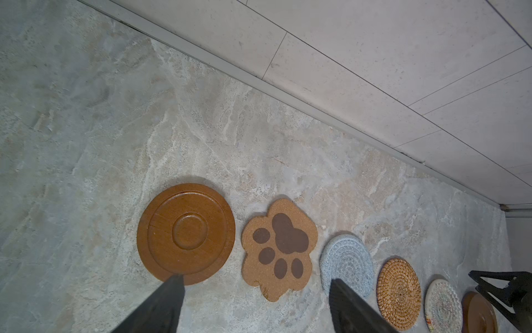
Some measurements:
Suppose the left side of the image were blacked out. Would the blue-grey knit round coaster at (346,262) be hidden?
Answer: no
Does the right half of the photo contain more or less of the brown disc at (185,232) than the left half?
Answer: less
